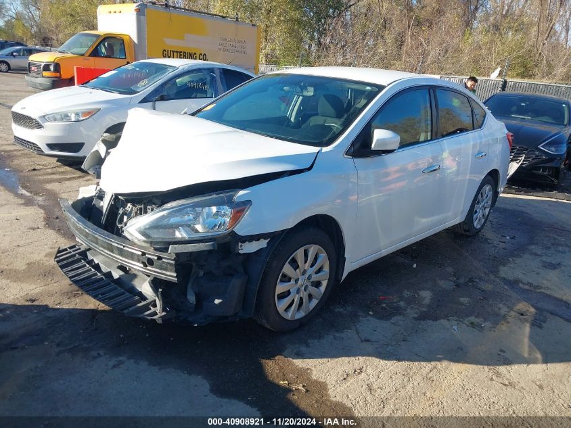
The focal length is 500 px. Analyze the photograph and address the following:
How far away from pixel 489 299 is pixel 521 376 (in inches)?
47.5

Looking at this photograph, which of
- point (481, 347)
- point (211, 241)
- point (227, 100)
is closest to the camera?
point (211, 241)

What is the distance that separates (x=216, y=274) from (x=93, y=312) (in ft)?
3.83

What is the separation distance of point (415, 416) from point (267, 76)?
11.2 ft

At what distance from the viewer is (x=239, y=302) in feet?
10.5

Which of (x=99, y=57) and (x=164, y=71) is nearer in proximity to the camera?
(x=164, y=71)

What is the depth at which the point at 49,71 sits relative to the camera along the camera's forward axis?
1433 cm

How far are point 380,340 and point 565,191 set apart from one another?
25.3 ft

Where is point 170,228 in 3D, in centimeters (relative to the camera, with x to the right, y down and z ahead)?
(-70, 9, 304)

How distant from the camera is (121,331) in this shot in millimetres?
3501

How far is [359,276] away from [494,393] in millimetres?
1749

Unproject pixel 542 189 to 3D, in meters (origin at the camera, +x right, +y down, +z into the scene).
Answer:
(4.87, -0.46, 9.51)

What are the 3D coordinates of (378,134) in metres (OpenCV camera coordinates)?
(0.70, -0.60, 3.78)

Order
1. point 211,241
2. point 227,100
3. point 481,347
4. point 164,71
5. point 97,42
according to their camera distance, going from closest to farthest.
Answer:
1. point 211,241
2. point 481,347
3. point 227,100
4. point 164,71
5. point 97,42

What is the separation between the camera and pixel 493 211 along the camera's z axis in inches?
294

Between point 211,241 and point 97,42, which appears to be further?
point 97,42

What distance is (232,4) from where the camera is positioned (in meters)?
26.4

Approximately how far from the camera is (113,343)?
3.37 meters

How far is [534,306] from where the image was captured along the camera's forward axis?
4.55 m

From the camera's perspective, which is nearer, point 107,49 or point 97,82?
point 97,82

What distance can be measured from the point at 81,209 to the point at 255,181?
1561 mm

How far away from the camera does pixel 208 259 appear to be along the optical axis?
3084mm

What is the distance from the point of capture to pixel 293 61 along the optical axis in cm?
2623
